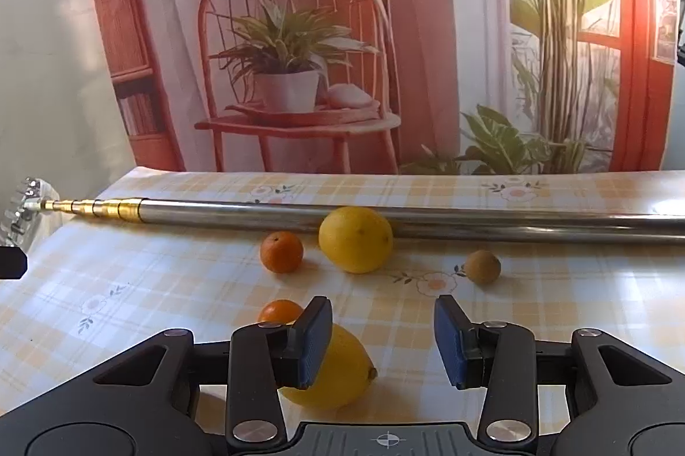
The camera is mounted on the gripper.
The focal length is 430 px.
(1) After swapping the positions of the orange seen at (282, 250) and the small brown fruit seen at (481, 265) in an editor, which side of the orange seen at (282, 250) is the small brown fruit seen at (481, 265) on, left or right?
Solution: Left
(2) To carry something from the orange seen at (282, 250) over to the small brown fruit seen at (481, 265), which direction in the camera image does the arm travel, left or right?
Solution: Right
